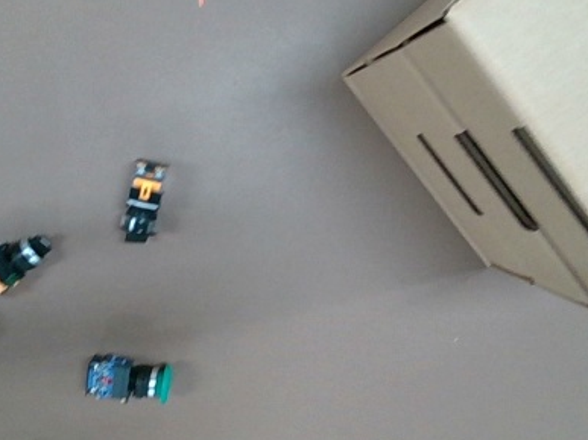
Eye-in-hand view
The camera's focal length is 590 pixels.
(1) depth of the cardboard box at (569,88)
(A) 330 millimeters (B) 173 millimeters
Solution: (A)
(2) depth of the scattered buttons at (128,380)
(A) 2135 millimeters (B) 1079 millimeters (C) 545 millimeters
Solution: (C)
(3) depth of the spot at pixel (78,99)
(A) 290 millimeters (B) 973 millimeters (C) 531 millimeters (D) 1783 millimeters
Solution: (C)
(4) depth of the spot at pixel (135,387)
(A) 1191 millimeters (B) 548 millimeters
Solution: (B)
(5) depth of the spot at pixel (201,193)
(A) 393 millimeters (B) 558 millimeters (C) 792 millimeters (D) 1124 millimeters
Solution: (B)
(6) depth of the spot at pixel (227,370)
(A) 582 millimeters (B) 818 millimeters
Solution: (A)
